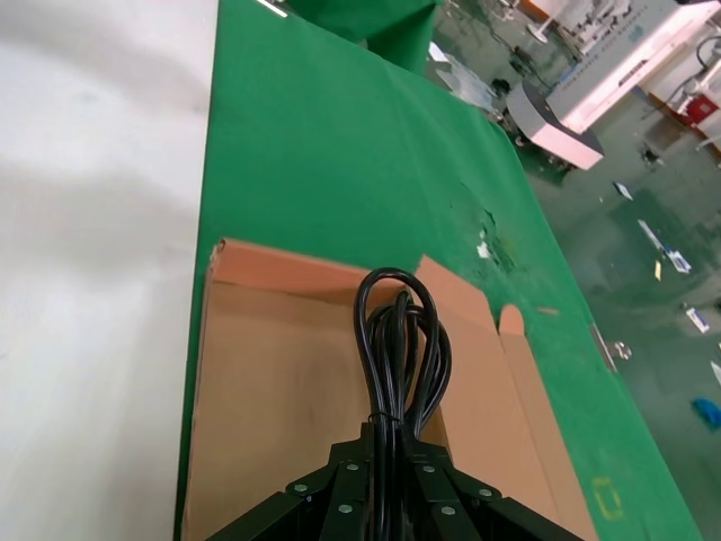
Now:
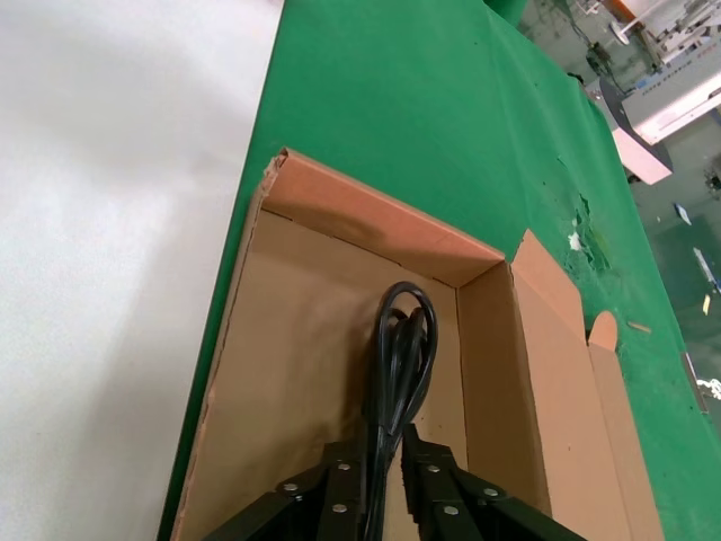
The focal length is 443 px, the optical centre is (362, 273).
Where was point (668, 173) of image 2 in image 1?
[600, 156]
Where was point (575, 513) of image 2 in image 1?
[477, 460]
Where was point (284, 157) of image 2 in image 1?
[223, 244]
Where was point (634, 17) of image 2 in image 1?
[548, 16]
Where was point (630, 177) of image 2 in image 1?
[567, 166]
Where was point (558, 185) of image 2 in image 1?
[464, 205]
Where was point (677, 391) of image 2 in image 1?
[585, 357]
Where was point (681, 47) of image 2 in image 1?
[595, 38]
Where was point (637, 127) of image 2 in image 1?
[563, 120]
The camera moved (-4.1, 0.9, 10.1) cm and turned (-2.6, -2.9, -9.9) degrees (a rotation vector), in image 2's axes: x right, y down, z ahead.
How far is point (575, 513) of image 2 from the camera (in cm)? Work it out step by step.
In image 1: (477, 460)
Lens distortion: small
With the camera's turn undone = (477, 460) rotated by (2.6, 2.9, 9.9) degrees = (467, 458)
Parallax in x = 467 - 575 = -108 px
Pixels from centre = 467 - 362 = 105 px
Depth = (focal length * move right - pixels from centre * move ahead) / parallax = (443 * (-4.1) - 105 * 10.1) / (-108) = (-1816.3 - 1060.5) / (-108) = -2876.8 / (-108) = 26.6 cm
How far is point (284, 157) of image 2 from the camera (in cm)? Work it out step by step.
In image 1: (223, 244)
Lens distortion: small
With the camera's turn undone = (223, 244) rotated by (2.6, 2.9, 9.9) degrees = (255, 203)
Parallax in y = 203 - 157 = 46 px
Pixels from centre = 203 - 273 = -70 px
Depth = (focal length * move down - pixels from centre * move ahead) / parallax = (443 * 0.9 - (-70) * 10.1) / 46 = (398.7 - (-707)) / 46 = 1105.7 / 46 = 24.0 cm
